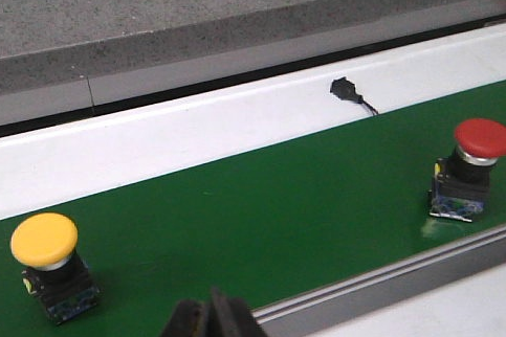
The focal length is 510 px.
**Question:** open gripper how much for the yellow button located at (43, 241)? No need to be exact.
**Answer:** 4 centimetres, roughly.

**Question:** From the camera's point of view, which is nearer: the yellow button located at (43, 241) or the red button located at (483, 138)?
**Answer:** That's the yellow button.

